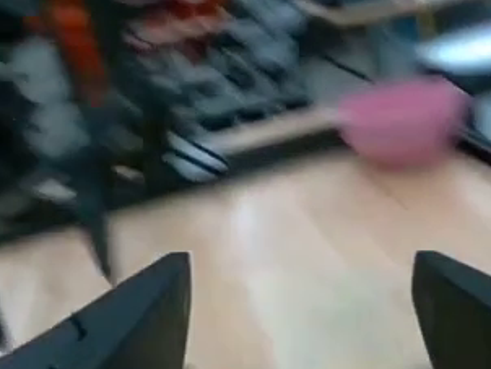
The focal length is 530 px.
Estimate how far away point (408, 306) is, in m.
0.416
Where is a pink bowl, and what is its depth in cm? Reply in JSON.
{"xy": [386, 132], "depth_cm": 59.6}
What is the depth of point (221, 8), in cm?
215.8
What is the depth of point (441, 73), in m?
1.840
